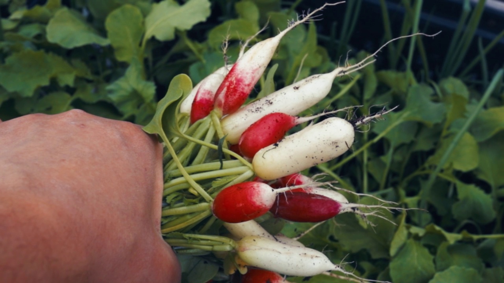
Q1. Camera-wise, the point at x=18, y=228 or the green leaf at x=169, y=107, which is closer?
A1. the point at x=18, y=228

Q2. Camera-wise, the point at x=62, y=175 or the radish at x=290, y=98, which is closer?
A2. the point at x=62, y=175

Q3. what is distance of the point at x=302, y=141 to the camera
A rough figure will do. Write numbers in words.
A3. fifteen inches

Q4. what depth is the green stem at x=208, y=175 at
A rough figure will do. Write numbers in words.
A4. fifteen inches

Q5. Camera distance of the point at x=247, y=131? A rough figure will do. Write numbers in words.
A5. fifteen inches

